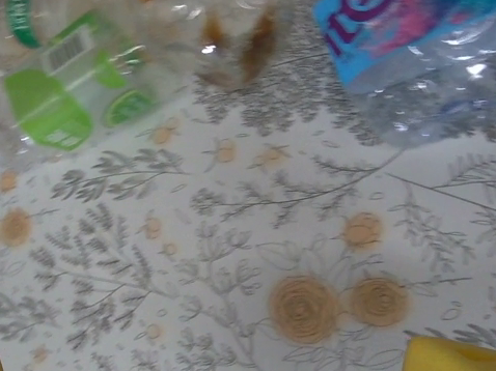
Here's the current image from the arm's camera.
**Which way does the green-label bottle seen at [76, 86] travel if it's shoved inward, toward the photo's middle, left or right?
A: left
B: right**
B

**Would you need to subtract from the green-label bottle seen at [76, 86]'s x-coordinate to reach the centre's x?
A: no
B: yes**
A

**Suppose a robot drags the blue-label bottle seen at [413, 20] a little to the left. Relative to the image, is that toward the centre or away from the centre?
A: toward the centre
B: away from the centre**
A

